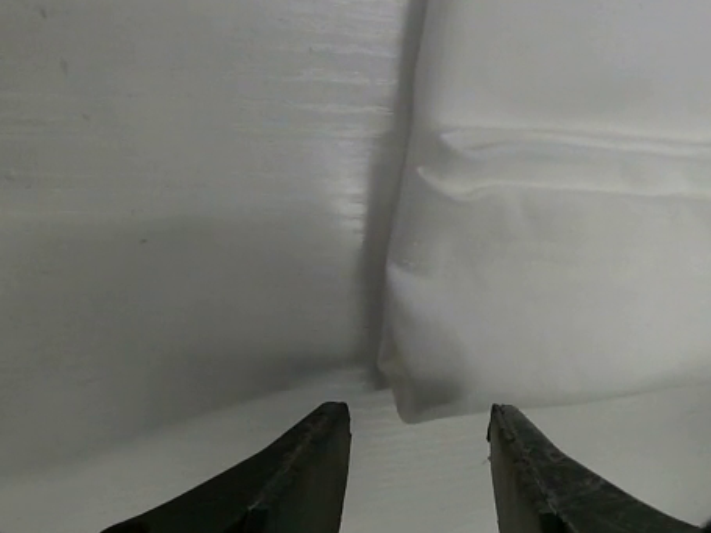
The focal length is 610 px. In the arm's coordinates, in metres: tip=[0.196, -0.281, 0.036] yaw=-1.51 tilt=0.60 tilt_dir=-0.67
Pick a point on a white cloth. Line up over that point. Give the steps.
White cloth: at (616, 230)
Where the gripper would land: (394, 386)
Error right in the picture ≈ 0.067 m
Error up in the picture ≈ 0.034 m
Picture right, in the arm's axes = (cos(yaw), sin(yaw)) = (cos(-1.51), sin(-1.51)) = (0.061, -0.998)
Picture up, in the arm's axes = (-sin(yaw), cos(yaw)) = (0.998, 0.061)
Move = error right × picture right + error up × picture up = 0.067 × (0.061, -0.998) + 0.034 × (0.998, 0.061) = (0.038, -0.065) m
Goal = tip + move = (0.196, -0.281) + (0.038, -0.065) = (0.234, -0.346) m
Length of the move = √(0.038² + (-0.065)²) = 0.075 m
Lined up before the move (within 0.02 m)? 0.075 ≥ 0.02, so no
